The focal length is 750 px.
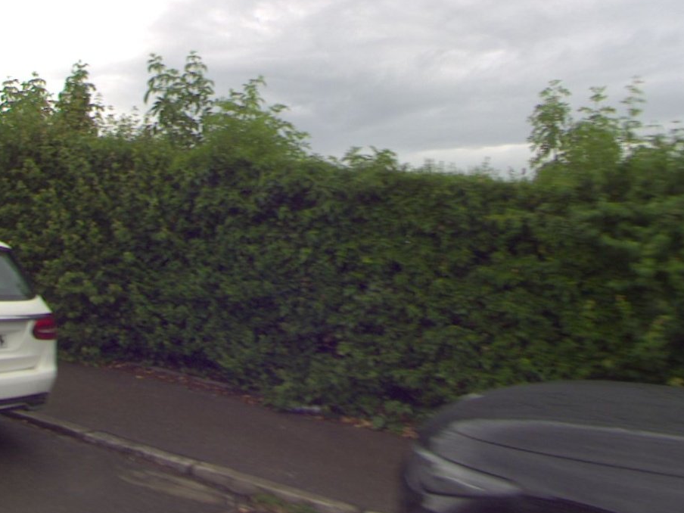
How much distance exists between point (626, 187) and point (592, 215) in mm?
407

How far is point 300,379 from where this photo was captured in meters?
7.00

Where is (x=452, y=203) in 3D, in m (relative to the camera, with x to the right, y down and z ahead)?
(0.90, -0.43, 6.56)

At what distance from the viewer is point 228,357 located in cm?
719

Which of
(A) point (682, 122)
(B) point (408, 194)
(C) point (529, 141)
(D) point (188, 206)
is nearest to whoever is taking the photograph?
(A) point (682, 122)

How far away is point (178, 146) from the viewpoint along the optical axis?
25.9ft

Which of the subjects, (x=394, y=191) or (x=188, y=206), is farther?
(x=188, y=206)

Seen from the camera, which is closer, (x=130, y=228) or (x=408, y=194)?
(x=408, y=194)

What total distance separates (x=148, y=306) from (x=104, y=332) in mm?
590

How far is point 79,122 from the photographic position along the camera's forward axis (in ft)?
29.1

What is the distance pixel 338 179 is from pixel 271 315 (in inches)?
56.1

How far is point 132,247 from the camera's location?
7569 mm

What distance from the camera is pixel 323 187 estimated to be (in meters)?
6.86

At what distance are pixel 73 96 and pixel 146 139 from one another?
5.15ft

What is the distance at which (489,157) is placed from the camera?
6.83 metres

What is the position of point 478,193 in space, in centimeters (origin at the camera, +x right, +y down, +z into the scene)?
(112, -51, 655)

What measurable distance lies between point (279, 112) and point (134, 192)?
1714mm

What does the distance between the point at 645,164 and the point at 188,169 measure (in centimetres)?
412

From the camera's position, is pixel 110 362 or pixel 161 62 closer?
pixel 110 362

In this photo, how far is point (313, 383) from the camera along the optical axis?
22.3 ft

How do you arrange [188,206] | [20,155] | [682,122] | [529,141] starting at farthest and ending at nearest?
1. [529,141]
2. [20,155]
3. [188,206]
4. [682,122]

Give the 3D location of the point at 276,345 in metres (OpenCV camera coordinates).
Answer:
(-0.65, 0.83, 7.25)

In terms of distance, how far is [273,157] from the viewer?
759 centimetres
